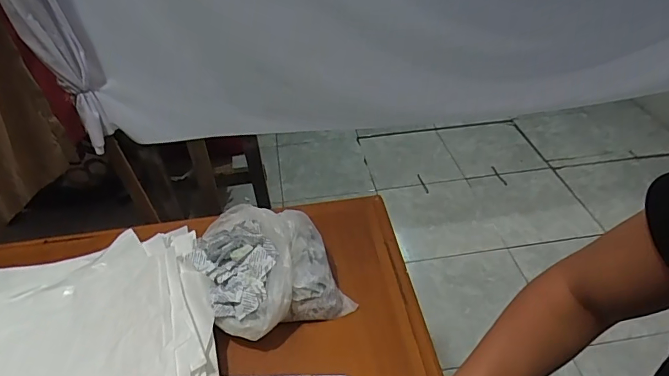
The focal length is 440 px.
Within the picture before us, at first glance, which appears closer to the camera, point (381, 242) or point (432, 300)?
point (381, 242)

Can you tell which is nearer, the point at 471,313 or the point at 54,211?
the point at 471,313

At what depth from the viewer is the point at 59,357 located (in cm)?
50.6

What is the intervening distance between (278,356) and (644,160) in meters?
1.791

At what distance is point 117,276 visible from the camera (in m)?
0.579

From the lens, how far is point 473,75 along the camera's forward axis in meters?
0.960

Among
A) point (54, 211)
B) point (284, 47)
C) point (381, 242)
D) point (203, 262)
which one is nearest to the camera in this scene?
point (203, 262)

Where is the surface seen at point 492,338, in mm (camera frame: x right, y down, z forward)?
(147, 140, 405)

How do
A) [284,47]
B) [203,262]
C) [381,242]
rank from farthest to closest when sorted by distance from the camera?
1. [284,47]
2. [381,242]
3. [203,262]

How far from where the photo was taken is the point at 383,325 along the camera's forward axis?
566mm

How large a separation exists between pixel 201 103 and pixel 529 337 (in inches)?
29.65

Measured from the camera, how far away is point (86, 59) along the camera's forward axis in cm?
78.2

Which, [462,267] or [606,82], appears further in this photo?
[462,267]

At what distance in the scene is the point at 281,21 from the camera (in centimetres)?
81.5

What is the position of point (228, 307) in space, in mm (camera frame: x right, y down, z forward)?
(-130, 146, 532)

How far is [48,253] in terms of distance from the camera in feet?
2.127

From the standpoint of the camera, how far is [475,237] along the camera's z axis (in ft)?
5.184

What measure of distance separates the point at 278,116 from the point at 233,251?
47.0cm

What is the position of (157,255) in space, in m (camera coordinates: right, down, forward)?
(-0.237, 0.091, 0.585)

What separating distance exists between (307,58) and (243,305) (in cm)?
52.5

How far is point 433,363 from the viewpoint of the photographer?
53.6 cm

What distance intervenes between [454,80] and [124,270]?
0.746m

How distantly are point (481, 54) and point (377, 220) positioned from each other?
0.451 m
